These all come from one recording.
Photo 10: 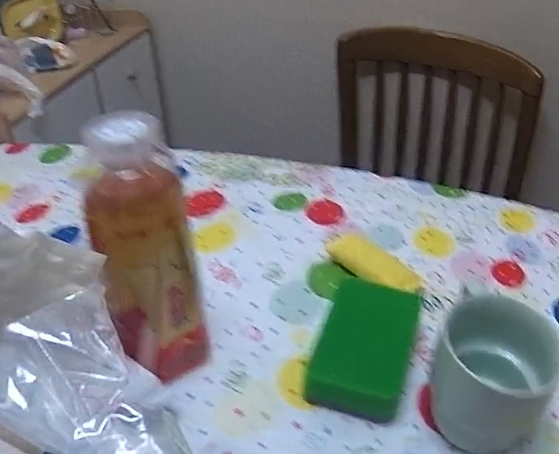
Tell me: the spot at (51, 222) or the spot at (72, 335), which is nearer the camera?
It looks like the spot at (72, 335) is nearer.
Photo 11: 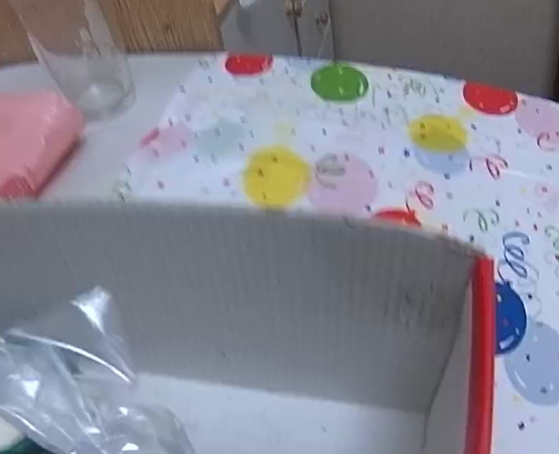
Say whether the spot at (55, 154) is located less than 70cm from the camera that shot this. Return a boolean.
true
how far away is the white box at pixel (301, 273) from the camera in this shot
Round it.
It's 20cm away.
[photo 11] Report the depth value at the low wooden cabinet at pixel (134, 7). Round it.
46cm from the camera.
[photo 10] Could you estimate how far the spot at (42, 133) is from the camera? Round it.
88cm.
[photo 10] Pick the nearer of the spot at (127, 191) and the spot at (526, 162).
The spot at (127, 191) is closer to the camera.
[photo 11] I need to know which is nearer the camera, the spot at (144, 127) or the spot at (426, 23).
The spot at (144, 127) is the nearer one.
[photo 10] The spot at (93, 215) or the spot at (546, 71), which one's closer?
I'd say the spot at (93, 215).
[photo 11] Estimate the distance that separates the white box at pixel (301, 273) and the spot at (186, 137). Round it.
Somewhere around 22cm.
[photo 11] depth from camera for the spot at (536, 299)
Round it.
28cm or so.
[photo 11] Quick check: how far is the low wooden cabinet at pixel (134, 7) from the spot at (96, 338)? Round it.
I get 39cm.
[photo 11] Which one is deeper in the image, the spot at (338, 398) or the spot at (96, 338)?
I'd go with the spot at (338, 398).
